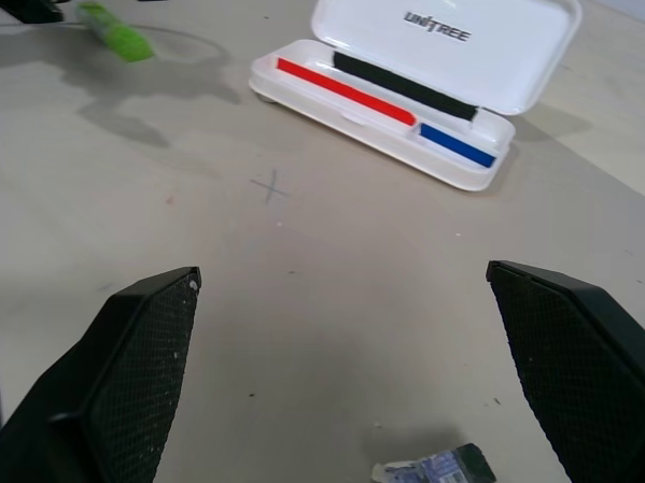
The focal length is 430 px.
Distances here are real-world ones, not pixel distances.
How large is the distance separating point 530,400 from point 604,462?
0.79 inches

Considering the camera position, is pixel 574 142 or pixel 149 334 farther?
pixel 574 142

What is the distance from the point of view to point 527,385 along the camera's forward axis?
8.5cm

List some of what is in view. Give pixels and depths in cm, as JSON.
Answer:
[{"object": "green marker", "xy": [116, 33], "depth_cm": 33.3}]

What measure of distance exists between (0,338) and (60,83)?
0.682 feet

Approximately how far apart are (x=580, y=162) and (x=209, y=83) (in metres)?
0.305

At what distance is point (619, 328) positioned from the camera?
0.066 metres

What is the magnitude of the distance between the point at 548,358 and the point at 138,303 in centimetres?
7.4

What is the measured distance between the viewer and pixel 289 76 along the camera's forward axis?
0.328 meters

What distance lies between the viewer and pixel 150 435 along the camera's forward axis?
7.0cm

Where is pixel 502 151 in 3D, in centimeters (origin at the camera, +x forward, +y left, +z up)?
(30.5, -12.8, 6.5)

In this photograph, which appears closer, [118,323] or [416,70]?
[118,323]

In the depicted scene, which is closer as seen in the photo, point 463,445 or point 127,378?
point 127,378

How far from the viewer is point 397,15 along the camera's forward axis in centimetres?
34.1

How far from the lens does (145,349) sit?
7.0 cm

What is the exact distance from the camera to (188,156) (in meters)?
0.276

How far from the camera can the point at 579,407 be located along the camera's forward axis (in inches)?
2.71

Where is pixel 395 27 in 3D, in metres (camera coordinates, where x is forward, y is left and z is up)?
(0.344, -0.059, 0.174)
